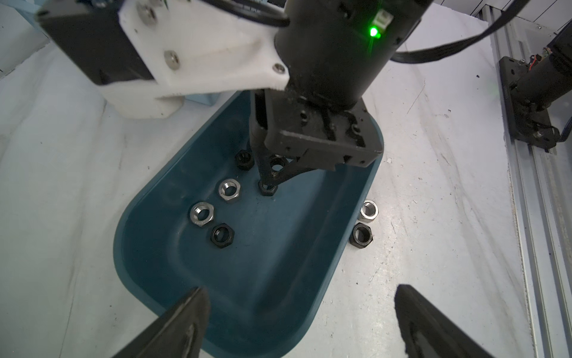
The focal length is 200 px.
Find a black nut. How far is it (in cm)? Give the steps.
Pixel: (221, 234)
Edges: (214, 227), (230, 243)
Apparent size = √((230 - 214)² + (243 - 227)²) = 23 px
Physical size ≈ 2.4 cm
Distance from the camera = focal length · physical size / apparent size = 200 · 2.4 / 23 = 20.9 cm
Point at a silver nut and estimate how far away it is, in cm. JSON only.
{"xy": [195, 213], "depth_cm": 21.1}
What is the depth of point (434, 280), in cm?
22.7
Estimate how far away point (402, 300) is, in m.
0.086
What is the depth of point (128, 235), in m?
0.153
